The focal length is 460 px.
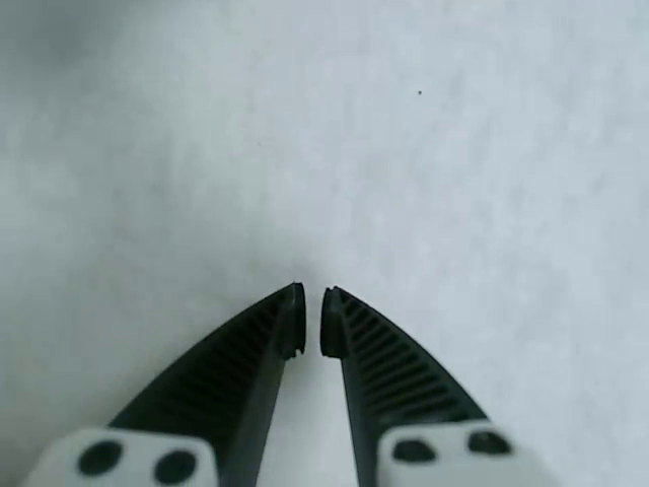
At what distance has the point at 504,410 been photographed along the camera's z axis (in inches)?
5.09

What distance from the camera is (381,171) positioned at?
0.438 feet

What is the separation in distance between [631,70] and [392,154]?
0.08 m

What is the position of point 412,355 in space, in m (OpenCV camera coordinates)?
(0.018, 0.025, 0.104)

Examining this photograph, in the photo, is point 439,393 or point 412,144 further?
point 412,144

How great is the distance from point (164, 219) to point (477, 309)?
9.3 centimetres

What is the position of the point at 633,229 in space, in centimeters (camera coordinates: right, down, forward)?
(8.7, -0.4, 13.4)

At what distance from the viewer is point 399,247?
0.13 m

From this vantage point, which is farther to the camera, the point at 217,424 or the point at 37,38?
the point at 37,38

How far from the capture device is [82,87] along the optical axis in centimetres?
13.3

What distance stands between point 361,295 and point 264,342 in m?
0.04

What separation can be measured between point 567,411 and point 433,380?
0.194 feet

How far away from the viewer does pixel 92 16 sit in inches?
5.32

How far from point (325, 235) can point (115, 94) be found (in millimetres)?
73

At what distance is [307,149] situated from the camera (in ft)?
0.44

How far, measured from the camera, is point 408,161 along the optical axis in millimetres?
134

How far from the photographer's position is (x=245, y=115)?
0.13m

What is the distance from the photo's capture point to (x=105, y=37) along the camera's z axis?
0.442 feet

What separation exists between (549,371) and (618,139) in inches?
2.80

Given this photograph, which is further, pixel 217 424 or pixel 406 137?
pixel 406 137

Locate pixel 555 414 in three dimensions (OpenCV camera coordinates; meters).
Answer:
(0.062, 0.048, 0.130)
